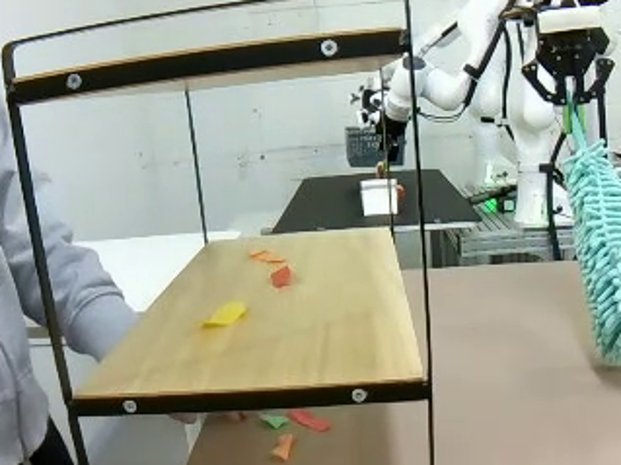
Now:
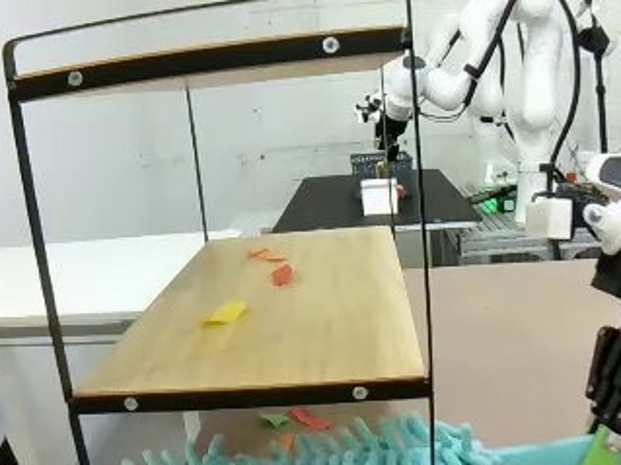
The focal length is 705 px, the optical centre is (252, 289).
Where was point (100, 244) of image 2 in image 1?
[99, 245]
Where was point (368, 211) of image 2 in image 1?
[368, 211]
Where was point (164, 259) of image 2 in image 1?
[164, 260]
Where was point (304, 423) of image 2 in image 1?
[304, 424]
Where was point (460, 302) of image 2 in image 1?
[459, 303]
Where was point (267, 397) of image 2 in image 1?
[266, 399]
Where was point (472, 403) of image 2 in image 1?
[471, 405]
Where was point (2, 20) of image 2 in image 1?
[3, 21]
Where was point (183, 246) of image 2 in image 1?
[183, 247]
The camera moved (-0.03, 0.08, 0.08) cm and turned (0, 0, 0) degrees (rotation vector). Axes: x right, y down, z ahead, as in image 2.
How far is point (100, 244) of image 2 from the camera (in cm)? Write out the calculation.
Match in image 1: (99, 245)
Lens distortion: small
Corrected for the turn = (99, 245) rotated by (0, 0, 0) degrees = (99, 245)
Parallax in x = 99 - 100 = -1 px, too small to triangulate
Depth by eye ~ 167.3 cm
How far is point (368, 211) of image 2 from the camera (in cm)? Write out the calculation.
Match in image 1: (368, 211)
Lens distortion: small
Corrected for the turn = (368, 211) rotated by (0, 0, 0) degrees = (368, 211)
Parallax in x = 368 - 368 = 0 px, too small to triangulate
Depth by eye ~ 211.9 cm
